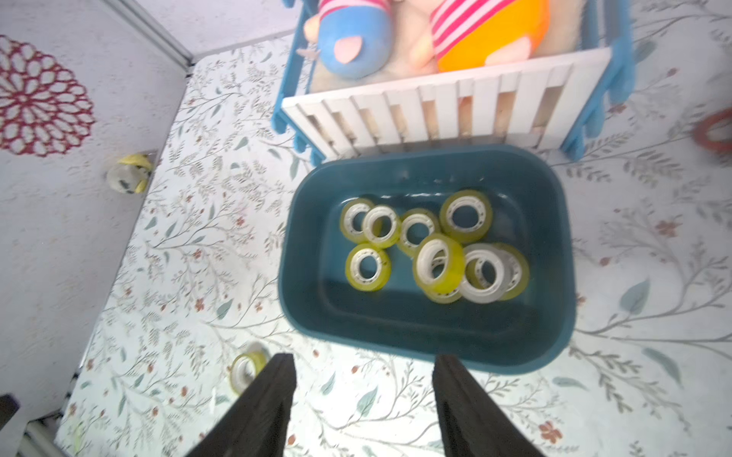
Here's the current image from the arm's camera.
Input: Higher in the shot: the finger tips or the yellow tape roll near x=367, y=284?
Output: The yellow tape roll near x=367, y=284 is higher in the shot.
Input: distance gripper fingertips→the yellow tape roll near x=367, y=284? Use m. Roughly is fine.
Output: Roughly 0.18 m.
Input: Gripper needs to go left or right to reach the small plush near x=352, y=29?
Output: Left.
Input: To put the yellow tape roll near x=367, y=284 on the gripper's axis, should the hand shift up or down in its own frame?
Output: Move down.
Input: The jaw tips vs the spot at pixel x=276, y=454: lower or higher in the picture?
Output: The jaw tips are higher in the picture.
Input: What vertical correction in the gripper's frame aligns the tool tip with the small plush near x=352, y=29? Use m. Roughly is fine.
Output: Move the gripper 0.14 m up.
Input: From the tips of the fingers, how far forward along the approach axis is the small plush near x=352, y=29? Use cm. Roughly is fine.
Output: Still 24 cm.
